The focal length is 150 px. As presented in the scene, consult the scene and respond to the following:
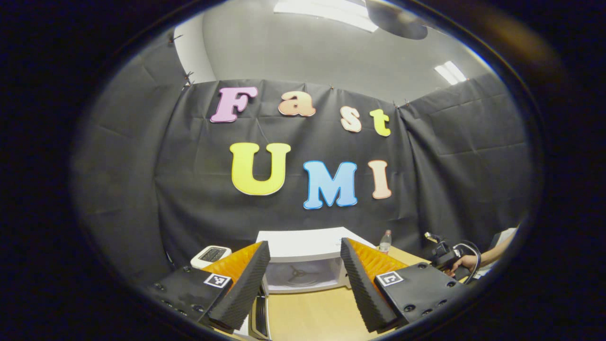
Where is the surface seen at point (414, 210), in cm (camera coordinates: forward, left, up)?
(95.7, -91.5, -33.8)

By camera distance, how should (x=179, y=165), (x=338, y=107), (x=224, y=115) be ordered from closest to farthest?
1. (x=179, y=165)
2. (x=224, y=115)
3. (x=338, y=107)

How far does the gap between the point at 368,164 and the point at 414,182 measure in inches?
19.33

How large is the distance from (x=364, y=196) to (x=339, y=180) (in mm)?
227

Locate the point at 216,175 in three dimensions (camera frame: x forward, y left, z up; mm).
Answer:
(735, 478, -12)

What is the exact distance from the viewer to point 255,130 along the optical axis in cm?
86.4

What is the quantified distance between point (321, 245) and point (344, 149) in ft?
2.325

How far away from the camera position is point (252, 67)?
1.647 m

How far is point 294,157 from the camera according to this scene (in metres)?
0.899

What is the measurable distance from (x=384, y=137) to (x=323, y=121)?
0.561 m

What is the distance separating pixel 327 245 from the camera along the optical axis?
0.494 metres

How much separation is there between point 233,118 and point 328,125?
640 mm

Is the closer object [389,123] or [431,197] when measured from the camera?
[431,197]

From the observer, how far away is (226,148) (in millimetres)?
787

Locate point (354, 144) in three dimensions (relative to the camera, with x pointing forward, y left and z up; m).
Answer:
(1.003, -0.364, 0.235)

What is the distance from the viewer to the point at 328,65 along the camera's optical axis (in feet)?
5.332

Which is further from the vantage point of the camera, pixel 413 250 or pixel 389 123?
pixel 389 123

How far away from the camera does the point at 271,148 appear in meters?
0.864

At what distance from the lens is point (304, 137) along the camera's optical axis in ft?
3.079

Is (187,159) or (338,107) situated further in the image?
(338,107)

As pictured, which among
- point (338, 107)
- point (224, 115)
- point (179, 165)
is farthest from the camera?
point (338, 107)

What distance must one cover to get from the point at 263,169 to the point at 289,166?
15.2 cm

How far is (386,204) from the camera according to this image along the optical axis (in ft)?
3.196
